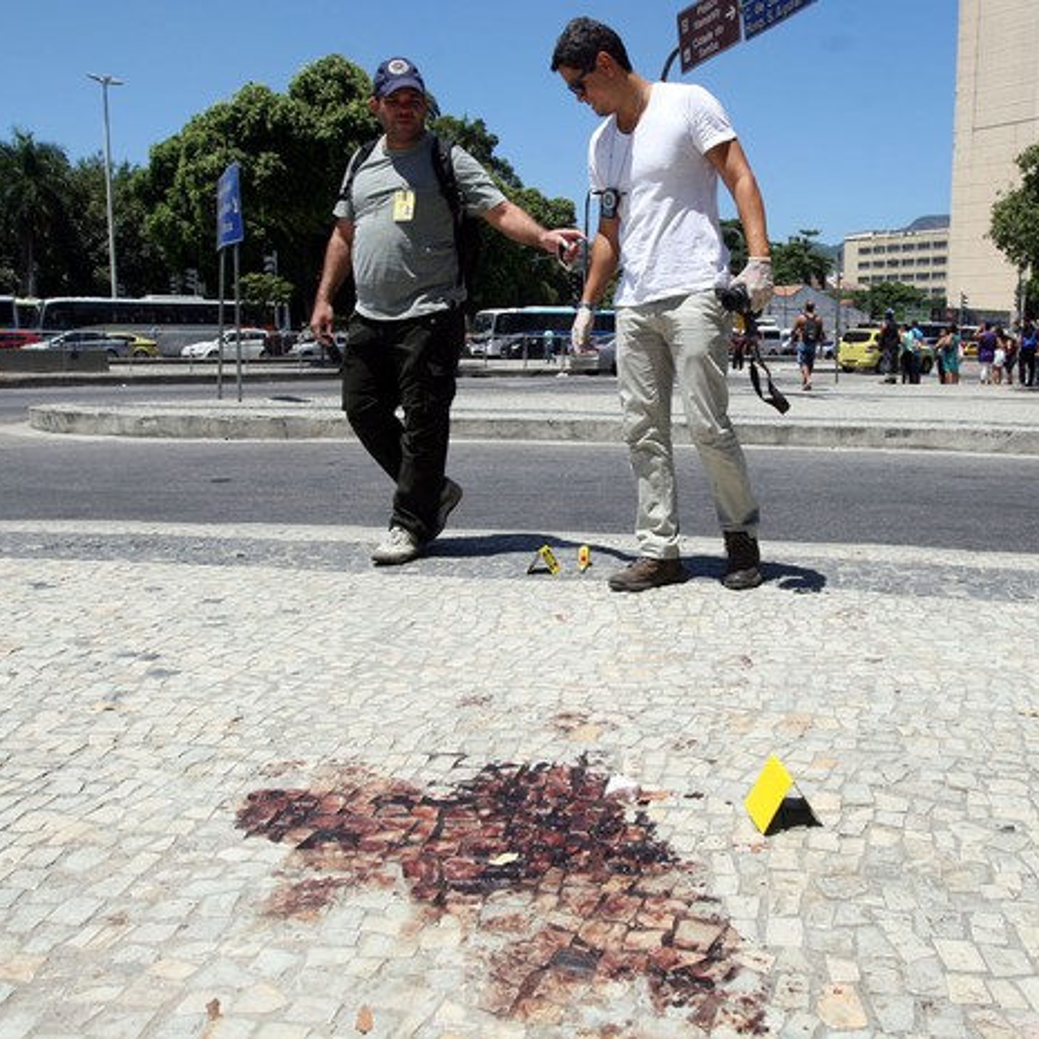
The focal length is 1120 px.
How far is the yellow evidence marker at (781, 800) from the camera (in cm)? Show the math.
Edges: (769, 756), (812, 826)
True span across the line of sight ≈ 16.3 cm
Span in pixels = √((812 − 769)² + (826 − 756)²) = 82 px
Distance from the camera = focal length × true span / span in pixels = 1120 × 16.3 / 82 = 222.6 cm
